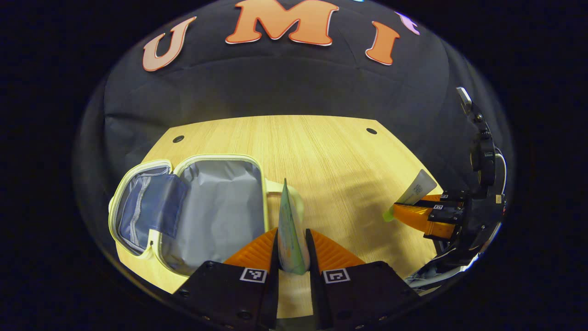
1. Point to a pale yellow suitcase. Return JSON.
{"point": [193, 207]}
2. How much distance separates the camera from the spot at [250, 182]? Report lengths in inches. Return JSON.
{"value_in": 12.7}
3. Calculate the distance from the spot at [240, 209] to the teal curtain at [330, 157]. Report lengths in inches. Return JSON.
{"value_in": null}
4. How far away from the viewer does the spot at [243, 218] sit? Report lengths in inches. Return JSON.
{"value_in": 10.4}
